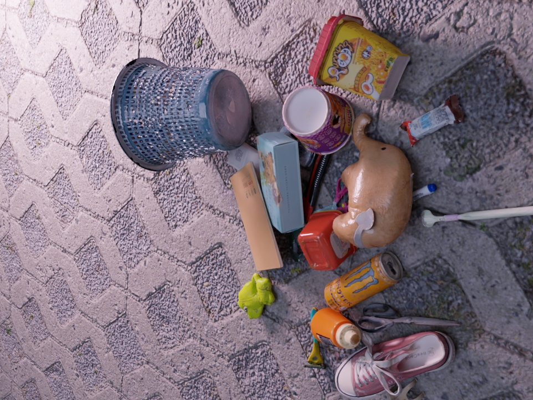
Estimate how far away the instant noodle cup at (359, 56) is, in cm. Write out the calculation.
Opposite edges: (316, 44), (402, 74)
Actual size ≈ 14.4 cm
Size in pixels = √((402 - 316)² + (74 - 44)²) = 91 px
Focal length ≈ 510 px
Distance from the camera = focal length · actual size / size in pixels = 510 · 14.4 / 91 = 80.7 cm
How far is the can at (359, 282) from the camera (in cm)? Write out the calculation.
Opposite edges: (327, 304), (399, 260)
Actual size ≈ 14.9 cm
Size in pixels = √((399 - 327)² + (304 - 260)²) = 84 px
Distance from the camera = focal length · actual size / size in pixels = 510 · 14.9 / 84 = 90.5 cm
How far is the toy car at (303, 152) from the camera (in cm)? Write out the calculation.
Opposite edges: (279, 130), (313, 162)
Actual size ≈ 8.6 cm
Size in pixels = √((313 - 279)² + (162 - 130)²) = 47 px
Distance from the camera = focal length · actual size / size in pixels = 510 · 8.6 / 47 = 93.3 cm
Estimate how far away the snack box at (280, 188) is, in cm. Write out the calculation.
Opposite edges: (275, 131), (284, 233)
Actual size ≈ 18.7 cm
Size in pixels = √((284 - 275)² + (233 - 131)²) = 102 px
Distance from the camera = focal length · actual size / size in pixels = 510 · 18.7 / 102 = 93.5 cm
